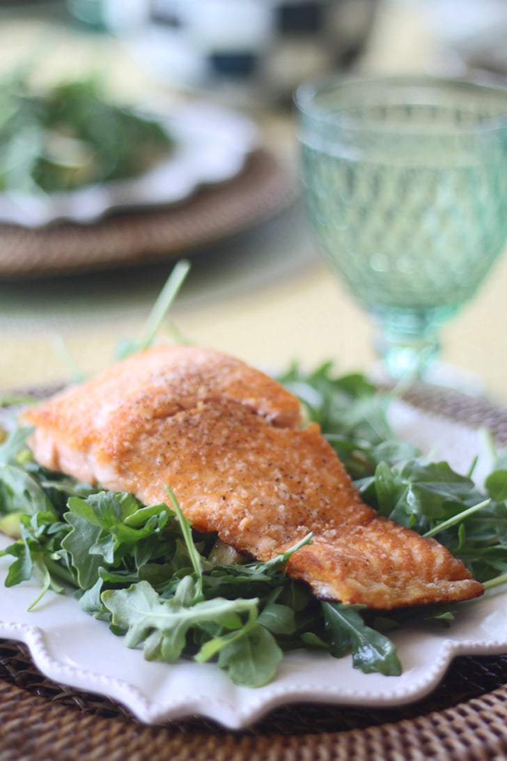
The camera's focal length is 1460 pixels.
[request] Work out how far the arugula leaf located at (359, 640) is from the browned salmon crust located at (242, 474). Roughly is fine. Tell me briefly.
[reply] Just about 78 mm.
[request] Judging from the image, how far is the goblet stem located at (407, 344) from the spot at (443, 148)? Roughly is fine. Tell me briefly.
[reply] Roughly 98 mm.
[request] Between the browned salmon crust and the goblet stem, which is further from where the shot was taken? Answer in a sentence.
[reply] That's the goblet stem.
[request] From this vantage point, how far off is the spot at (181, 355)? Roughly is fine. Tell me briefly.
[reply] 529 mm, roughly.
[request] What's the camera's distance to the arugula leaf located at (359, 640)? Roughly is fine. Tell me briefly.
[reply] Maybe 441 mm.
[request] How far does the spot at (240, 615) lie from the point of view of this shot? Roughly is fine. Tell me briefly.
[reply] Depth: 452 mm.
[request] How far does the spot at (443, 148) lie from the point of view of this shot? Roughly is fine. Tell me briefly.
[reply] About 719 mm.
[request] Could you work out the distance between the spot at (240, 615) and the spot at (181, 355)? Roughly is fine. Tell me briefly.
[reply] Around 115 mm.
